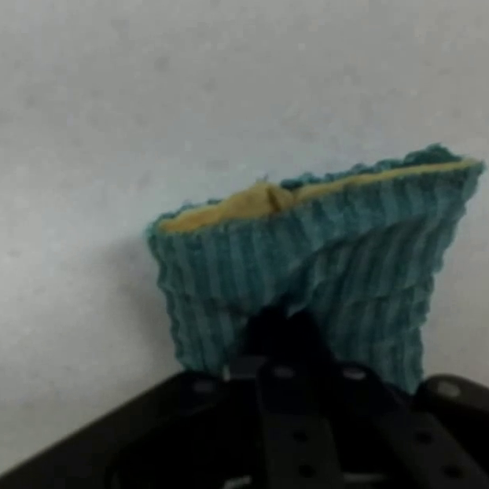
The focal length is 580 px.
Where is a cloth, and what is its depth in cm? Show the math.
Position in the image: (325, 244)
Edges: (170, 319), (441, 263)
Size in pixels = sqrt((441 - 170)^2 + (319 - 263)^2) = 277 px
True size ≈ 7.4 cm
Distance = focal length * true size / size in pixels = 580 * 7.4 / 277 = 15.5 cm
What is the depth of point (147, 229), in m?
0.16
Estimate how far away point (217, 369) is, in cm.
16.1
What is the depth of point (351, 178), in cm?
14.2
